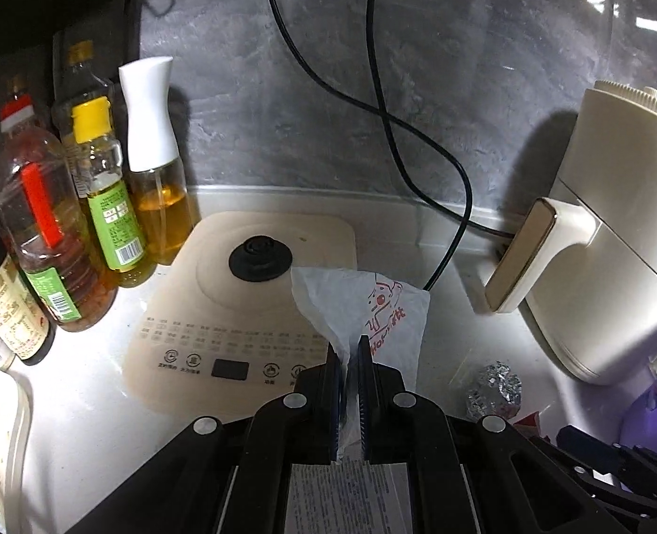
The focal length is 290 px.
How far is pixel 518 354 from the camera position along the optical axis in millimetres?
217

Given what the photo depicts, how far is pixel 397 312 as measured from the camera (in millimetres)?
141

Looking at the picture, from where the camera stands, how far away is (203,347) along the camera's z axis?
0.18 metres

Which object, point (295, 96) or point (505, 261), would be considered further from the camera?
point (295, 96)

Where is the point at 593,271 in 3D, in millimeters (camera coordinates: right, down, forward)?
(217, 2, 162)

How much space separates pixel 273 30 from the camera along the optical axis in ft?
0.66

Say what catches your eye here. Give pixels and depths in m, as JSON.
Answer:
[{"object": "paper bag", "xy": [370, 314], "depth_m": 0.122}]

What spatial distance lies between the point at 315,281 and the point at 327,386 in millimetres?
42

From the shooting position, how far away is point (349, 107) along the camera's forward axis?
0.835 feet

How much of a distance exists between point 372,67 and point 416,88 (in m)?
0.05

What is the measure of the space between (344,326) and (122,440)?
0.609ft

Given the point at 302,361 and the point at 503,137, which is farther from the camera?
the point at 503,137

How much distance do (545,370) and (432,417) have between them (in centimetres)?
22.6

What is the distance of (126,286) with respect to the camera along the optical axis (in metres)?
0.25

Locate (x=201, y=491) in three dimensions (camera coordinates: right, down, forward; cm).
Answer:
(-2.9, 4.9, 4.5)

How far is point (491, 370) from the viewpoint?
167 millimetres

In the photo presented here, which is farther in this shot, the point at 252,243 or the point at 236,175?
the point at 236,175

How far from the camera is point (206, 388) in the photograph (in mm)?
158
